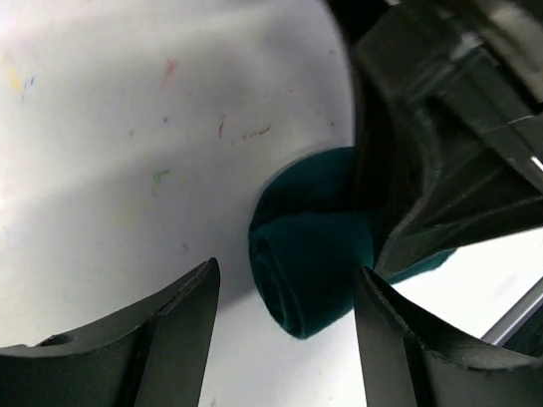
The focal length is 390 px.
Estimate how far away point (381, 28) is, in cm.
7.7
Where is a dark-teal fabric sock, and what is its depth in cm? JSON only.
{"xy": [310, 240], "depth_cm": 15.2}
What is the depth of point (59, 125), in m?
0.124
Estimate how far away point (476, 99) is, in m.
0.073
